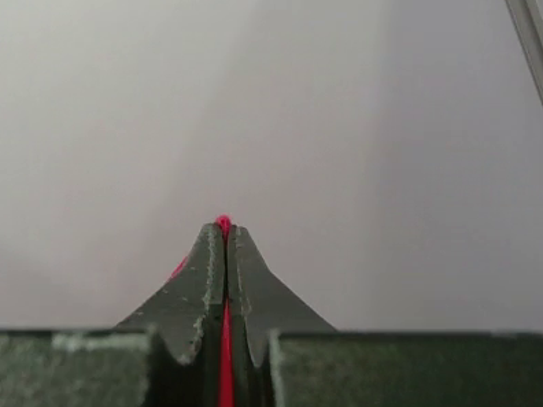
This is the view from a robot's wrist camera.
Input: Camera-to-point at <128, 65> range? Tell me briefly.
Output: The point at <128, 65> is at a depth of 822 millimetres.
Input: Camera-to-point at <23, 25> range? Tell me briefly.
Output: The point at <23, 25> is at a depth of 810 millimetres.
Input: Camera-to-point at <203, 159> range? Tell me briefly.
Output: The point at <203, 159> is at a depth of 865 millimetres.
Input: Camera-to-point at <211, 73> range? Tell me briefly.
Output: The point at <211, 73> is at a depth of 817 millimetres.
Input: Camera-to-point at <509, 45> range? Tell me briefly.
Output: The point at <509, 45> is at a depth of 773 millimetres.
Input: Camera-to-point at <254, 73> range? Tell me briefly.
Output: The point at <254, 73> is at a depth of 813 millimetres.
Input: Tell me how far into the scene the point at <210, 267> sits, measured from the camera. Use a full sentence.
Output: Seen from the camera, the point at <210, 267> lies at a depth of 112 millimetres.
